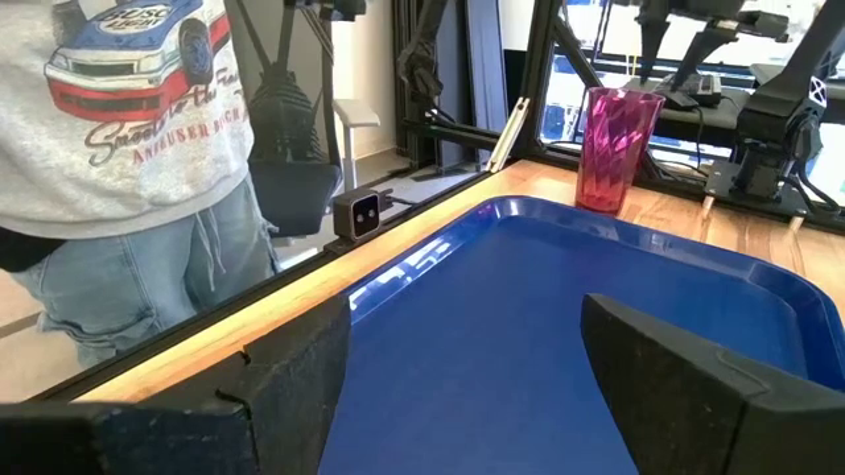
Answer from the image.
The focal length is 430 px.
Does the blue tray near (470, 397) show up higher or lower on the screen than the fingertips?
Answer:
lower
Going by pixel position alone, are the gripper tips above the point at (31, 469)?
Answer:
yes
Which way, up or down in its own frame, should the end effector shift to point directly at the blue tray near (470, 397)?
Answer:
down
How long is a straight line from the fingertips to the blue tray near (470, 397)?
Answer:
about 213 mm
